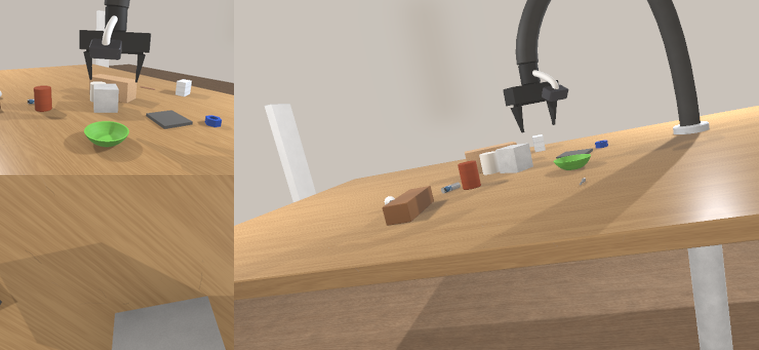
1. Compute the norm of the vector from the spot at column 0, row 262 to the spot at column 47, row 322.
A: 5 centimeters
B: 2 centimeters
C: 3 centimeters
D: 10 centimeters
A: 5 centimeters
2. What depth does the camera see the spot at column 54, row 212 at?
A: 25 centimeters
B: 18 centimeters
B: 18 centimeters
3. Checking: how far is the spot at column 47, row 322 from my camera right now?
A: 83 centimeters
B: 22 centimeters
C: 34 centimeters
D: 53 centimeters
B: 22 centimeters
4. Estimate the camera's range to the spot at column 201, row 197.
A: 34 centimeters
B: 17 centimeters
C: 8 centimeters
B: 17 centimeters
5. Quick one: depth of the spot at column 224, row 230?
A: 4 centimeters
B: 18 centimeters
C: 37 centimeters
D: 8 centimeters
B: 18 centimeters
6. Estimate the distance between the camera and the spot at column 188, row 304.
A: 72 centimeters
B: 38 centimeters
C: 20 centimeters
C: 20 centimeters
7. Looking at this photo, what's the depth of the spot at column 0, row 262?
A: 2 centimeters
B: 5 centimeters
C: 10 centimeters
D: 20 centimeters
D: 20 centimeters
